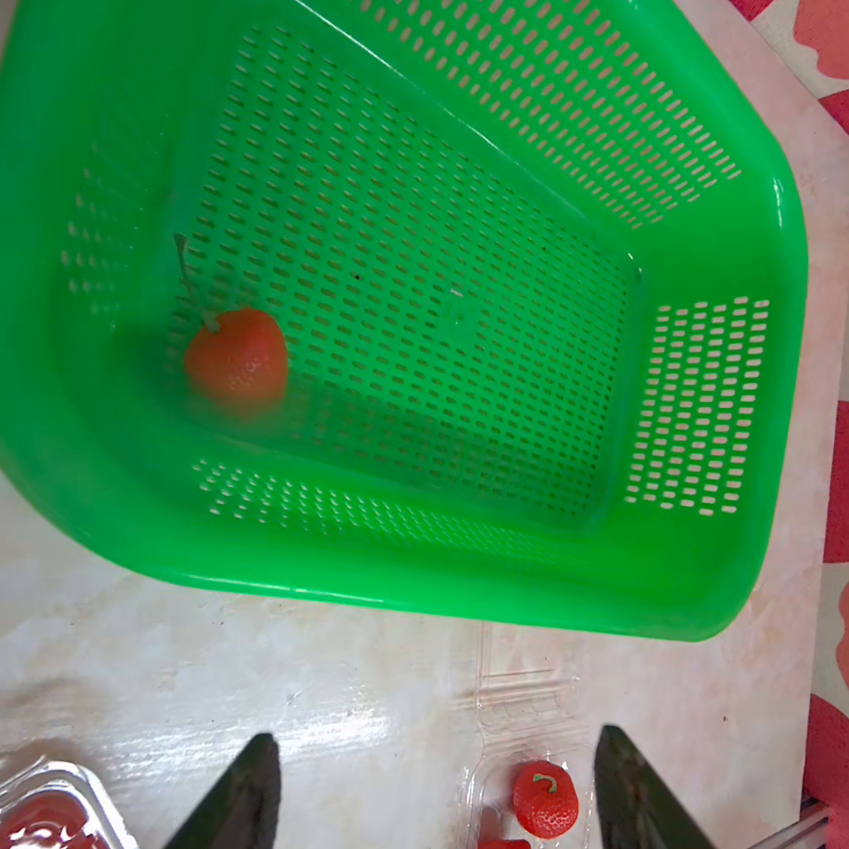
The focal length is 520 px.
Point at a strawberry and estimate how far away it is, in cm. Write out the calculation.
Location: (545, 803)
Endpoints: (512, 799), (578, 799)
Span in the image = 578 − 512 = 66 px
True span ≈ 3.9 cm
Distance = focal length × true span ÷ span in the image = 520 × 3.9 ÷ 66 = 30.7 cm
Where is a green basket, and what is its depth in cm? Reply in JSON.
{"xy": [494, 192], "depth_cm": 30.2}
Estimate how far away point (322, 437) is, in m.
0.253
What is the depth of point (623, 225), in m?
0.345
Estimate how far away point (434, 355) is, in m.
0.285
